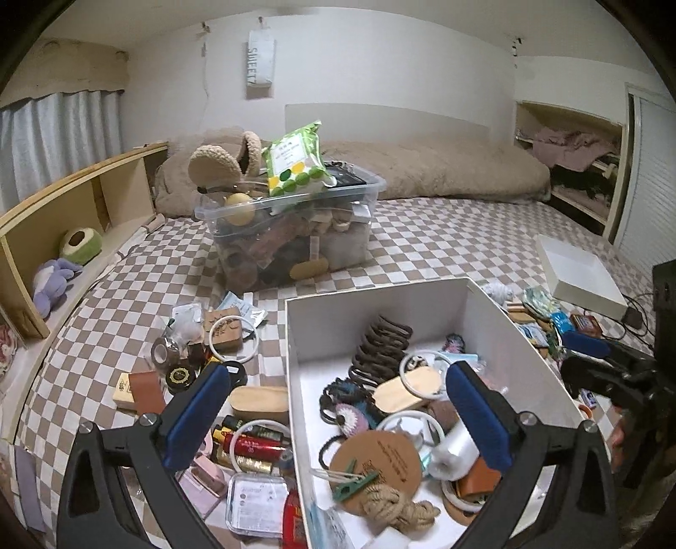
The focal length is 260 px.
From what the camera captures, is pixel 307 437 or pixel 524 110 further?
pixel 524 110

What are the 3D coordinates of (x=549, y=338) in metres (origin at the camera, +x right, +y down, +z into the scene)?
(0.389, 0.087, 0.348)

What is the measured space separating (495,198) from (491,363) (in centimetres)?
103.4

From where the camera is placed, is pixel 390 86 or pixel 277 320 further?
pixel 390 86

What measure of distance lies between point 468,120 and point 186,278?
5.155 feet

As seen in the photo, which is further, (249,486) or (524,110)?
(524,110)

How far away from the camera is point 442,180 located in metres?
0.95

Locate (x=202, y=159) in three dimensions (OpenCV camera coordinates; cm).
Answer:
(-23.2, -22.7, 36.7)

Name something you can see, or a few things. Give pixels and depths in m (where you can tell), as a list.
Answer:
- white box (372, 292): 0.330 m
- red tube (254, 444): 0.247 m
- white lid (579, 275)
- wooden shelf (51, 220)
- clear case (258, 509)
- full clear storage bin (296, 228)

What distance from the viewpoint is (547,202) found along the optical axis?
1042 mm

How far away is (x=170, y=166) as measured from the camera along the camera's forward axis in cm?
80.3

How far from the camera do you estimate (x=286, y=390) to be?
1.019ft

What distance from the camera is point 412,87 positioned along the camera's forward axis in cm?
99.0

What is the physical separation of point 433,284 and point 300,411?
0.24 meters

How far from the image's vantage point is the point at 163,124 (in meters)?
0.88

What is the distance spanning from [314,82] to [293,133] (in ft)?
2.72

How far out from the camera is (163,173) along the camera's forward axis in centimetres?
80.8

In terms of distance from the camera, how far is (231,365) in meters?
0.35
